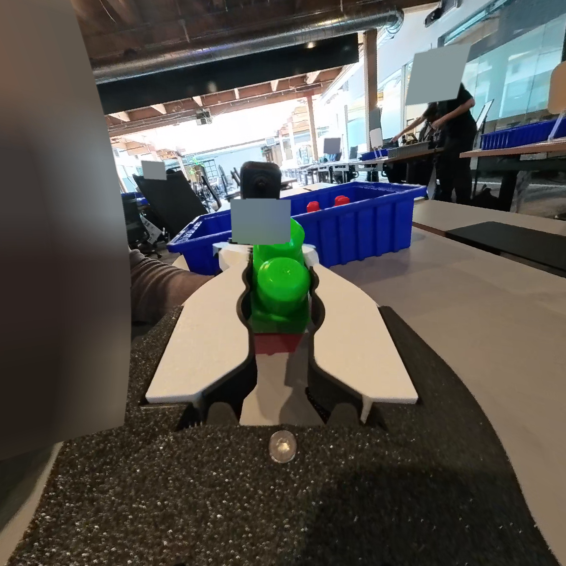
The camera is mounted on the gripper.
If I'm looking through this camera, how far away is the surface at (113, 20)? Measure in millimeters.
3333 mm, roughly.
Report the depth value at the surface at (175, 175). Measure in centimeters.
The depth is 136.3 cm.
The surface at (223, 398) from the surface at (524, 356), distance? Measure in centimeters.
24.8 cm
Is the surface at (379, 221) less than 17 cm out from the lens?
No
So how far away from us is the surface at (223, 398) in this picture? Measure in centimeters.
Roughly 6.7 cm from the viewpoint.
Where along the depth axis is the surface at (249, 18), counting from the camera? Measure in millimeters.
It's about 3688 mm away.
